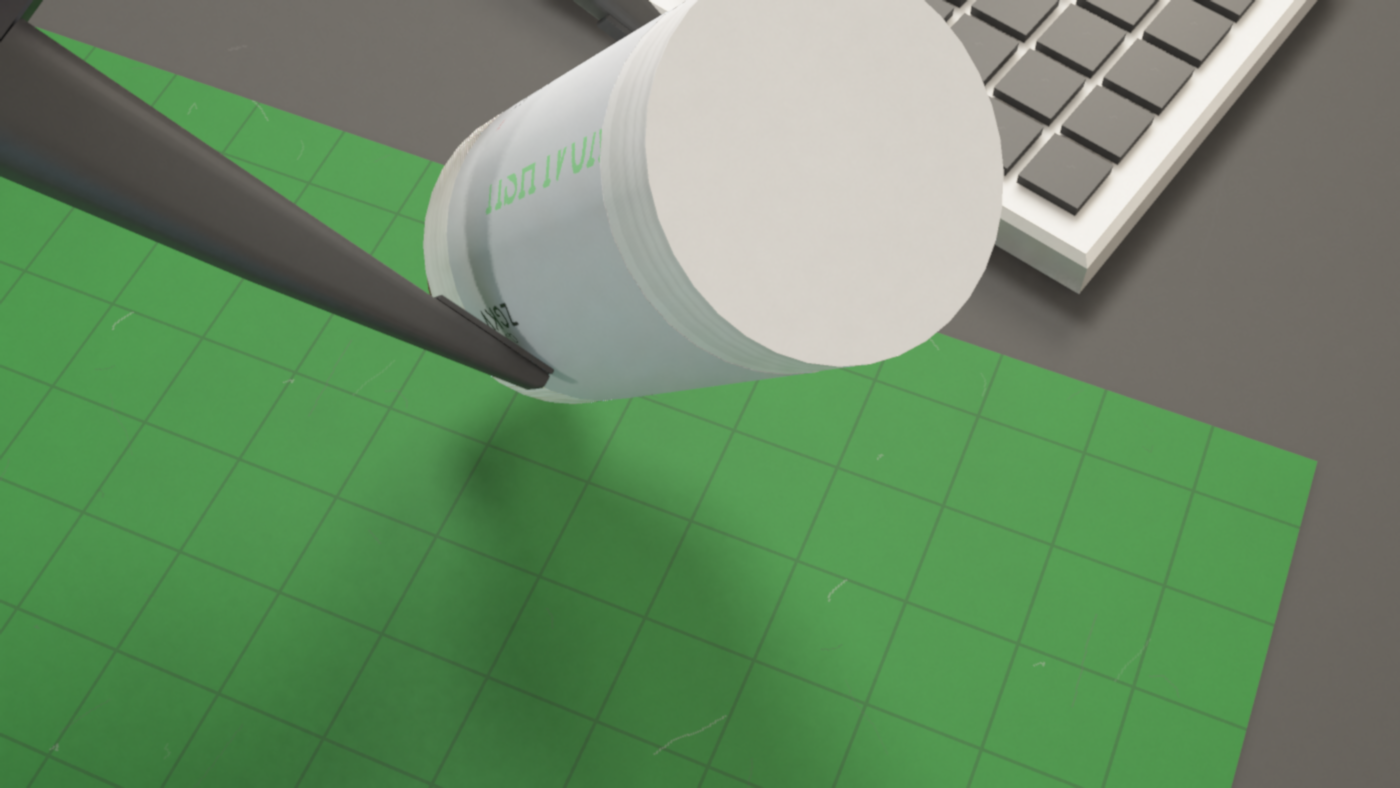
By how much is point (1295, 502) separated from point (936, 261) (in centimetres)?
16.0

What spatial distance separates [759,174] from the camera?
22.9cm

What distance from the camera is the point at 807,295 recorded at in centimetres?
23.1

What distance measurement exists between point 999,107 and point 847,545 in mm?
116

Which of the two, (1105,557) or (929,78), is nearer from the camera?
(929,78)

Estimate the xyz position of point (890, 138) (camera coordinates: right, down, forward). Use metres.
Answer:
(0.027, -0.036, 0.238)

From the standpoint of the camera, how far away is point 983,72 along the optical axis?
0.405 metres

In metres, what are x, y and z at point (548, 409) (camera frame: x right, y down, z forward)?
(-0.034, 0.003, 0.375)

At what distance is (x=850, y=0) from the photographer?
0.777ft

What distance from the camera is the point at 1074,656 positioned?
0.344 meters

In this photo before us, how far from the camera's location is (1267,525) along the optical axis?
1.179 ft

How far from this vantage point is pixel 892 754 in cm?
33.3

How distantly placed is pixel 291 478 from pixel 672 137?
0.175 meters

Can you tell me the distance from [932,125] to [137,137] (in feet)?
0.388

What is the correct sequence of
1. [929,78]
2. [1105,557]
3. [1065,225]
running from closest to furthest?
1. [929,78]
2. [1105,557]
3. [1065,225]

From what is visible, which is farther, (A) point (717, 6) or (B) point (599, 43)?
(B) point (599, 43)

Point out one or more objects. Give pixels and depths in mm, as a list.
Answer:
- bottle [728,199]: 226 mm

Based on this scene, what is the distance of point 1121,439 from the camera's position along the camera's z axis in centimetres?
37.0
